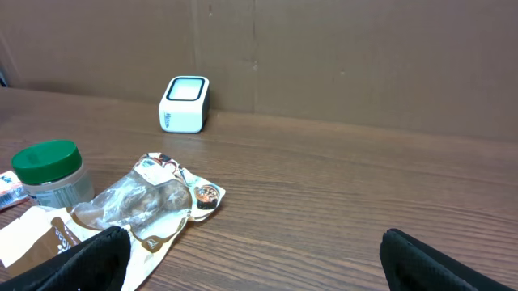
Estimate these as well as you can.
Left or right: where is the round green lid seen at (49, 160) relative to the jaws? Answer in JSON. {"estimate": "left"}
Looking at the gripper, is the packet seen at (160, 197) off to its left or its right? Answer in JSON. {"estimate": "left"}
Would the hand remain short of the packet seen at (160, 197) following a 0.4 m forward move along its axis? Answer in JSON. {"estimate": false}
